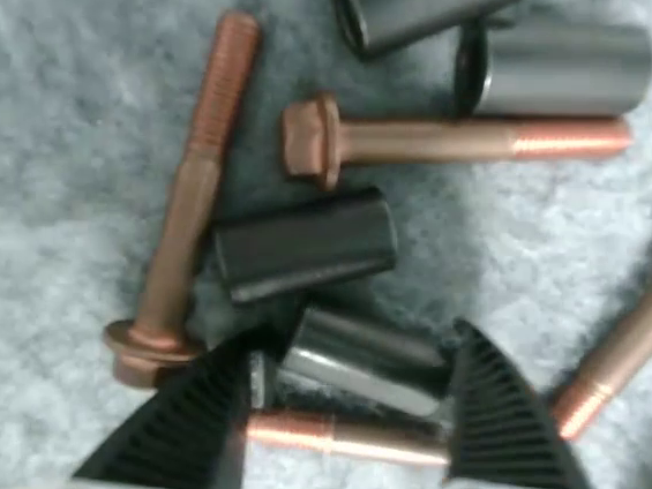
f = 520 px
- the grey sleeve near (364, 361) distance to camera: 106 mm
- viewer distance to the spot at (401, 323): 113 mm
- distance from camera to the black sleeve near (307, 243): 97 mm
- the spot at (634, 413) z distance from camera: 123 mm
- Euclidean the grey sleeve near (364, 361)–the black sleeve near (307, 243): 28 mm
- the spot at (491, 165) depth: 106 mm
